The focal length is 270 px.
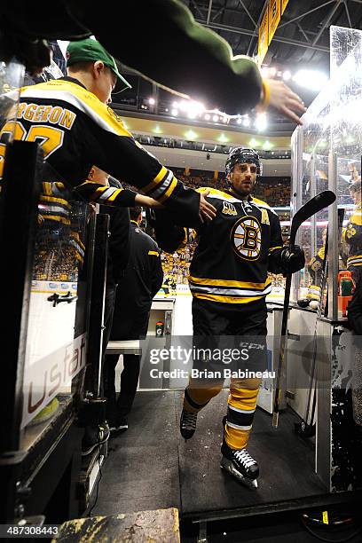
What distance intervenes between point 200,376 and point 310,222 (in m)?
1.66

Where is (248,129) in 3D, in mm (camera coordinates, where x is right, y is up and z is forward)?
(1941, 4072, 7598)

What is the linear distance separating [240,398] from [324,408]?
0.46m

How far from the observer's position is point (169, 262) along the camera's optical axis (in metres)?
7.21

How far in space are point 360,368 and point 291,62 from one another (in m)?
7.42

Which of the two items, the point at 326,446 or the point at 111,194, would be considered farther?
the point at 326,446

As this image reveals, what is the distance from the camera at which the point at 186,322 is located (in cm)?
310

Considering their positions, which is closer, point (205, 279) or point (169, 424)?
point (205, 279)

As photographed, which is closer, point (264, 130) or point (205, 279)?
point (205, 279)

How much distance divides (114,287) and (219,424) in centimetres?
130

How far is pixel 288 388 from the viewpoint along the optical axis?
219 cm

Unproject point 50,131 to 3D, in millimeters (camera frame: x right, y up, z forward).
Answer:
(-354, 378, 719)

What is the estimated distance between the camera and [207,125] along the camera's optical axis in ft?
24.1

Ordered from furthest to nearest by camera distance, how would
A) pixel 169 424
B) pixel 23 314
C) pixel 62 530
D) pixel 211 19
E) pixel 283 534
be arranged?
pixel 211 19 > pixel 169 424 > pixel 283 534 > pixel 62 530 > pixel 23 314

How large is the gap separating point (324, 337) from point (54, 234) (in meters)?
1.47

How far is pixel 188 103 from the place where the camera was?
7.17 metres

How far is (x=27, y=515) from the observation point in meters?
0.51

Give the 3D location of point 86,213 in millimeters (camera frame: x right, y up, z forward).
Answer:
(-334, 205, 938)

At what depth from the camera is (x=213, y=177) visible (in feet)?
33.8

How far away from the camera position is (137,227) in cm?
211

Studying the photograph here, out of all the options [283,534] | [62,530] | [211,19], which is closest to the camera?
[62,530]

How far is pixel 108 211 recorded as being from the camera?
133 cm

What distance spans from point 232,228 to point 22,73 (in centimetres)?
118
